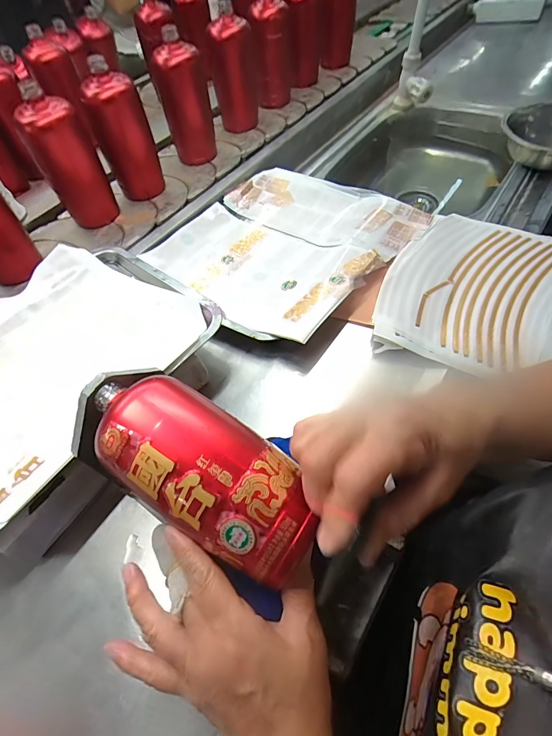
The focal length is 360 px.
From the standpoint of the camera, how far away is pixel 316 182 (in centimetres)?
61.8

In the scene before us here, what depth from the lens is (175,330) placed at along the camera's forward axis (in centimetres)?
41.8

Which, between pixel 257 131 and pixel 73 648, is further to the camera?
pixel 257 131

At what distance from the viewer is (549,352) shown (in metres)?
0.390

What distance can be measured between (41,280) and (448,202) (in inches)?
27.20

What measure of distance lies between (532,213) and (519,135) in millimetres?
161

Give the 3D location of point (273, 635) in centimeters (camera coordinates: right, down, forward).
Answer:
(-0.2, 16.0, 21.7)

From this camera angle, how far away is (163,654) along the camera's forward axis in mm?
224

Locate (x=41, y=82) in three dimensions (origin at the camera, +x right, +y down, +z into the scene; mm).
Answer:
(-455, -555, 705)

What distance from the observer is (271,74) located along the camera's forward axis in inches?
30.60

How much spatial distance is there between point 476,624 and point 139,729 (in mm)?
252

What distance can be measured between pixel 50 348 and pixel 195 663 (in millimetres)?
377

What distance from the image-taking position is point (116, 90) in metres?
0.543

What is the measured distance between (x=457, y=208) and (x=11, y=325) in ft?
2.466

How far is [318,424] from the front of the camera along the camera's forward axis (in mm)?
218

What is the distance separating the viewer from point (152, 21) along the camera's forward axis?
78.8cm

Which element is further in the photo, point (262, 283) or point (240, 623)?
point (262, 283)

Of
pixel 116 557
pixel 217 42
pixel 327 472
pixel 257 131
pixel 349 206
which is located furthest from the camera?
pixel 257 131

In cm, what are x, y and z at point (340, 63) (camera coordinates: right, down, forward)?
(17.0, -80.2, 95.8)

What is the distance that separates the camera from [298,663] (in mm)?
213

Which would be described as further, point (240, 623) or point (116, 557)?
point (116, 557)

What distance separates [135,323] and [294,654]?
362mm

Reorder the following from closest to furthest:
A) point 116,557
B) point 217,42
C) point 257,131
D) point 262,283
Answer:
point 116,557 < point 262,283 < point 217,42 < point 257,131
